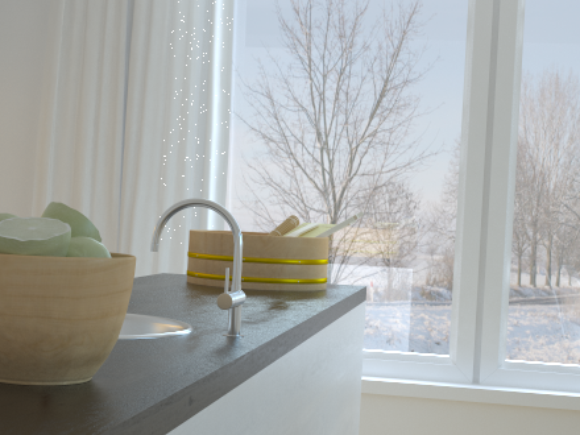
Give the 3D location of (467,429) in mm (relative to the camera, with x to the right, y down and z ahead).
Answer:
(652, 778, 4300)

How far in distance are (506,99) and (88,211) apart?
64.3 inches

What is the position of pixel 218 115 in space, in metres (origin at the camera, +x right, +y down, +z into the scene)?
(-0.27, -0.39, 4.41)

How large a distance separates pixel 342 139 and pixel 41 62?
122 cm

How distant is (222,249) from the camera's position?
2.97 m

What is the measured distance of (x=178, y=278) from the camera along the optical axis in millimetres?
3200

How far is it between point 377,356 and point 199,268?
5.17ft

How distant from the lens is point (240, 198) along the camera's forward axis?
4.53 m

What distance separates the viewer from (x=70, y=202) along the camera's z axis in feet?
14.7

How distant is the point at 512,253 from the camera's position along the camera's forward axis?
4.36 meters

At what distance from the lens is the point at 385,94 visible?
4.44m

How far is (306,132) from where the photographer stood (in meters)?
4.50

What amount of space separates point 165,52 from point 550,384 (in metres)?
1.90

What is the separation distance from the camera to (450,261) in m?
4.40

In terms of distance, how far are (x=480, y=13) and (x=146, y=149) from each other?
135cm

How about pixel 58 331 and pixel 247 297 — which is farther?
pixel 247 297

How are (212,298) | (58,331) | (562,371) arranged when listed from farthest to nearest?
(562,371), (212,298), (58,331)

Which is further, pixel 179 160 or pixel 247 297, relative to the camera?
pixel 179 160

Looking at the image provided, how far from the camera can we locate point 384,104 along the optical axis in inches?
175

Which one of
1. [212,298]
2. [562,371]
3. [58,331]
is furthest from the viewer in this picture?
[562,371]

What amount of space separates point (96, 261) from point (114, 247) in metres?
3.23

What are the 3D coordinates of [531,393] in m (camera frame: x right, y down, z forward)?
(0.87, 0.63, 4.21)

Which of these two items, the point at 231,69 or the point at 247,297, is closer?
the point at 247,297
